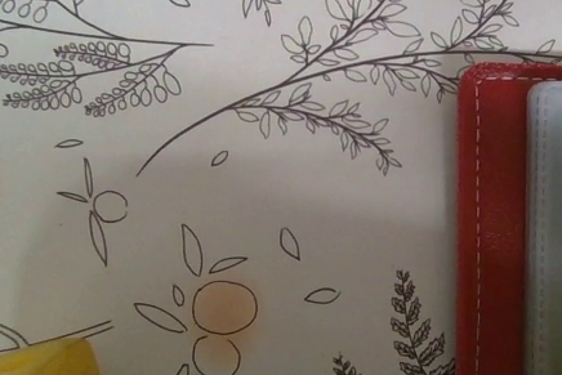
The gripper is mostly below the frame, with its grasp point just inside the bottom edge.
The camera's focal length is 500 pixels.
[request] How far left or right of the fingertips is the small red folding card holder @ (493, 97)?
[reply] 3 cm to the right or so.
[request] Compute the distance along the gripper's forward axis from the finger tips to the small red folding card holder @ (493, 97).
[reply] 3 cm forward.
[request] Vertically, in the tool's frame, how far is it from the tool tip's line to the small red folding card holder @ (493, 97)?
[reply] 4 cm up in the tool frame.
